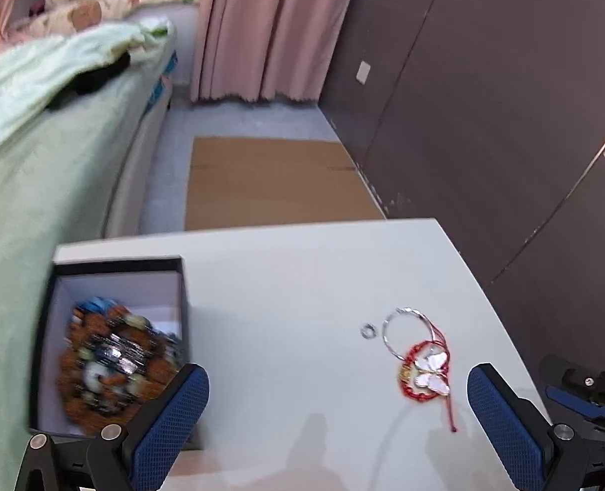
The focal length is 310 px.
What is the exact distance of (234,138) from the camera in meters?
1.28

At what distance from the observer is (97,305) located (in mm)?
189

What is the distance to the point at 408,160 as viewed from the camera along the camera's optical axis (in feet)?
3.13

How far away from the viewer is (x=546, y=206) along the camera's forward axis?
1.626 ft

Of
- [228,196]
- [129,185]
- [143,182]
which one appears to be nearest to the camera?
[129,185]

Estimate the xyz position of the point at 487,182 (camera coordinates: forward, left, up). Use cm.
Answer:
(65.5, -45.3, 16.9)

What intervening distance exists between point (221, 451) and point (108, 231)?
18.24 inches

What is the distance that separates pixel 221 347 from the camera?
21.7 cm

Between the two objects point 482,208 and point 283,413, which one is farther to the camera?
point 482,208

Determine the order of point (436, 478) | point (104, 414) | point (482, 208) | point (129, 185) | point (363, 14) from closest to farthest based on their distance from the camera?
1. point (104, 414)
2. point (436, 478)
3. point (129, 185)
4. point (482, 208)
5. point (363, 14)

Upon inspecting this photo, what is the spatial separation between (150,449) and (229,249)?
22.7 cm

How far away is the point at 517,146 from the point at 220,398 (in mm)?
742

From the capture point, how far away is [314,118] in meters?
1.58

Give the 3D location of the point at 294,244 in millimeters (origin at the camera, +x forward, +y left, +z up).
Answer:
(301, 8, 1)

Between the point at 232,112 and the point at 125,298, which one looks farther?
the point at 232,112

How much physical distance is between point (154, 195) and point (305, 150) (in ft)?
2.21

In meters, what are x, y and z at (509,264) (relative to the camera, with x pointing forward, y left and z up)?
(0.598, -0.478, -0.035)

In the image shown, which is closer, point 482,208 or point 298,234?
point 298,234

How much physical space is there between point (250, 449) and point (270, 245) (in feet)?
0.60

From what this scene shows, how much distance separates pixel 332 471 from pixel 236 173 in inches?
41.98

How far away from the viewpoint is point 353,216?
1.07 metres

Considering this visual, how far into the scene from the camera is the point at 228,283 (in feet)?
0.84

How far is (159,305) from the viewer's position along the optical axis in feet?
0.73
